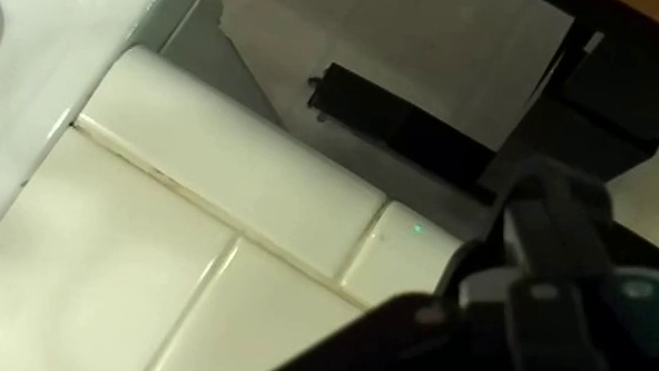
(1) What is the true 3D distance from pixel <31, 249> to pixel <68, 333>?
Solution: 1.4 inches.
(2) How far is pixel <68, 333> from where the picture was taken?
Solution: 12.7 inches.
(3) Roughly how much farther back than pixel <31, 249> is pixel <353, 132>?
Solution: 36.3 inches.
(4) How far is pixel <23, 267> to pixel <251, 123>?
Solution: 4.0 inches.
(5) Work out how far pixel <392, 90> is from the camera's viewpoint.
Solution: 51.9 inches.
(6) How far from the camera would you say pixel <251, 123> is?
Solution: 13.1 inches.
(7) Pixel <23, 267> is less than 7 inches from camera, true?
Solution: No.
